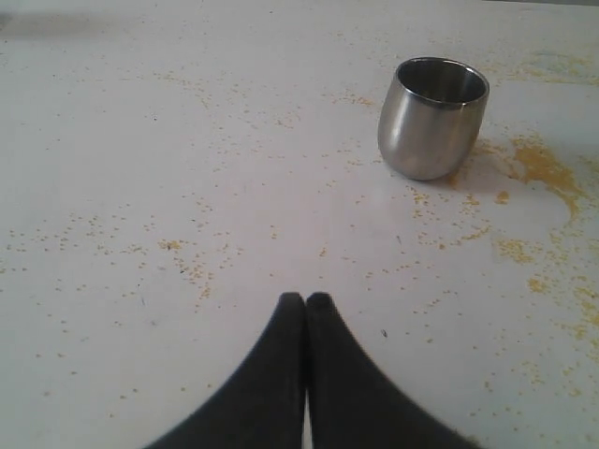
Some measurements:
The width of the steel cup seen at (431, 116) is 0.070 meters.
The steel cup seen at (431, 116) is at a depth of 0.312 meters.
